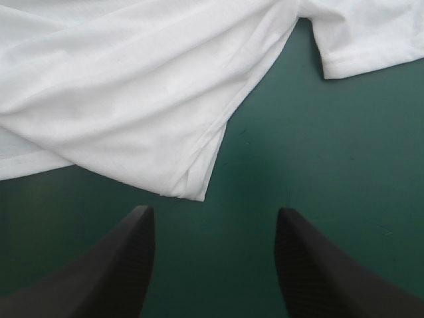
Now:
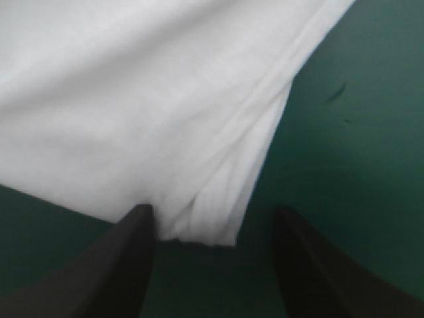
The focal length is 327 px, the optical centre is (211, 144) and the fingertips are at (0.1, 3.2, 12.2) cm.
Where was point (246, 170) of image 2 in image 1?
[209, 160]
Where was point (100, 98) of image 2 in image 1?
[148, 129]
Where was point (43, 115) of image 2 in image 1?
[122, 135]
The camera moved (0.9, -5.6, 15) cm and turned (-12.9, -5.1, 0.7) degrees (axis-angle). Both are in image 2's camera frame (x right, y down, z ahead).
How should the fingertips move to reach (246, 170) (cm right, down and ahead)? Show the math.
Match in image 1: (209, 160)
Lens distortion: small
With the camera's turn undone = (209, 160) rotated by (12.9, 5.1, -0.7) degrees = (238, 85)
Parallax in y = 85 - 170 = -85 px
Pixels from centre = 85 - 144 = -59 px
Depth = (focal length * move down - pixels from centre * move ahead) / parallax = (327 * (-5.6) - (-59) * 15) / (-85) = (-1831.2 - (-885)) / (-85) = -946.2 / (-85) = 11.1 cm
Right of the camera = (x - centre x) * depth / focal length = (246 - 211) * 11.1 / 327 = 1.2 cm
Down from the camera = (y - centre y) * depth / focal length = (170 - 144) * 11.1 / 327 = 0.9 cm
Offset = (right, down, depth) - fingertips = (1.2, 0.9, 11.1) - (0.1, 3.2, 12.2) = (1.1, -2.3, -1.1) cm
Between the fingers? no
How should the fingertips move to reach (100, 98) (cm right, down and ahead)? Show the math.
Match in image 1: (148, 129)
Lens distortion: small
With the camera's turn undone = (148, 129) rotated by (12.9, 5.1, -0.7) degrees = (176, 54)
Parallax in x = 176 - 100 = 76 px
Pixels from centre = 176 - 211 = -35 px
Depth = (focal length * move right - pixels from centre * move ahead) / parallax = (327 * 0.9 - (-35) * 15) / 76 = (294.3 - (-525)) / 76 = 819.3 / 76 = 10.8 cm
Right of the camera = (x - centre x) * depth / focal length = (100 - 211) * 10.8 / 327 = -3.7 cm
Down from the camera = (y - centre y) * depth / focal length = (98 - 144) * 10.8 / 327 = -1.5 cm
Offset = (right, down, depth) - fingertips = (-3.7, -1.5, 10.8) - (0.1, 3.2, 12.2) = (-3.8, -4.7, -1.4) cm
Between the fingers? no
